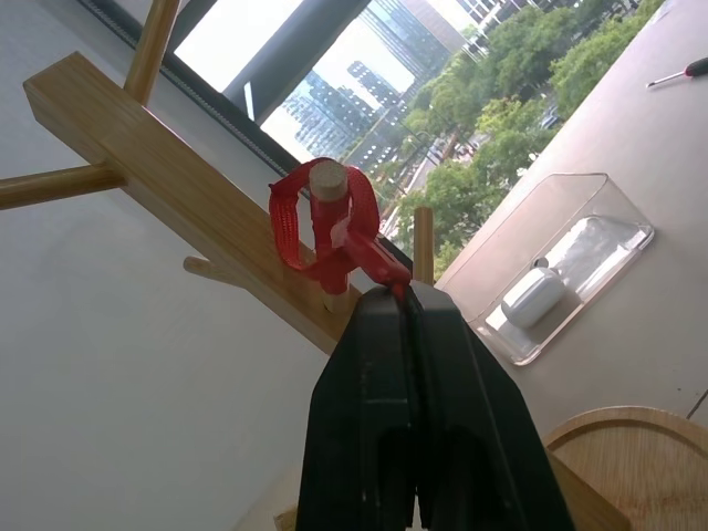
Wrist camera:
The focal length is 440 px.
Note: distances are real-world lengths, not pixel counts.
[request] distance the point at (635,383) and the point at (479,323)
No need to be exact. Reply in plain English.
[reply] About 156 millimeters, straight-line.
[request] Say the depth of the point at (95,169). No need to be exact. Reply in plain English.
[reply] 147 millimeters or so.
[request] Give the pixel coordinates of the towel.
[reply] I can't spot any towel.
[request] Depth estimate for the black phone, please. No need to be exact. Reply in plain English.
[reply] I don't see any black phone in this image.
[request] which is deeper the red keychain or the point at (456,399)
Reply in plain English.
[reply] The red keychain is the more distant one.
